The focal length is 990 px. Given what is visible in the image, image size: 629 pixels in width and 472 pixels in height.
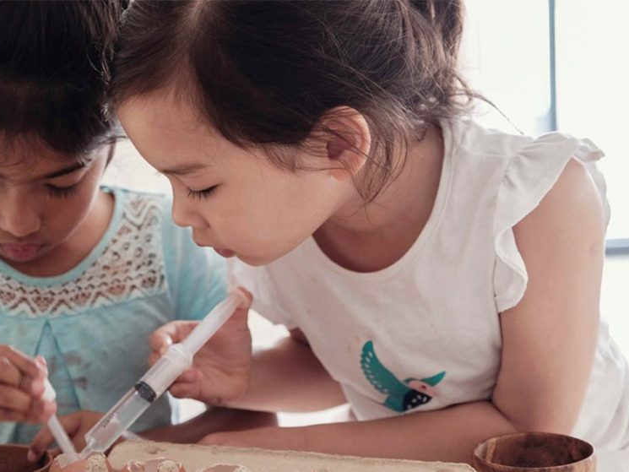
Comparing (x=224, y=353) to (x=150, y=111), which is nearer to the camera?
(x=150, y=111)

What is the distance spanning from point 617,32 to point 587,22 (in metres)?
0.11

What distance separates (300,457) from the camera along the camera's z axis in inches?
25.9

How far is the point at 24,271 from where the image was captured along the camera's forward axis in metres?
0.99

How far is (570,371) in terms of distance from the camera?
82cm

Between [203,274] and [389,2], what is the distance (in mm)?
383

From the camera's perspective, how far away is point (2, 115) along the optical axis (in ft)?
2.68

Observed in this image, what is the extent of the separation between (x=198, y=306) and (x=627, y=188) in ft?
9.54

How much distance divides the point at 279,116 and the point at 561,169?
0.25 meters

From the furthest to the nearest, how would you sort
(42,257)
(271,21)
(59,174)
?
(42,257)
(59,174)
(271,21)

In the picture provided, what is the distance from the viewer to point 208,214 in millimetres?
754

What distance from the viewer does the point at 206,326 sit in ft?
2.76

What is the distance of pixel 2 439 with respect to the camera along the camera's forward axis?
0.98 m

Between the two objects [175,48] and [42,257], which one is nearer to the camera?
[175,48]

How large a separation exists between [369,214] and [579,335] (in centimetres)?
21

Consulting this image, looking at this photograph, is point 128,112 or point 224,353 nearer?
point 128,112

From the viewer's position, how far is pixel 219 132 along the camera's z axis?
0.72 metres

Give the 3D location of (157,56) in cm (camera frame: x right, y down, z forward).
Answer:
(-12, -13, 73)

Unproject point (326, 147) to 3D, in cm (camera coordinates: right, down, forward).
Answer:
(1, -7, 75)

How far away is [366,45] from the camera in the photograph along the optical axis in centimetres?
75

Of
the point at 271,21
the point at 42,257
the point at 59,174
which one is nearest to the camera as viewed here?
the point at 271,21

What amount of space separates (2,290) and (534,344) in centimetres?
52

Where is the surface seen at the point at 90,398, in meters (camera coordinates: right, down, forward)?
(-0.23, 0.16, 0.99)
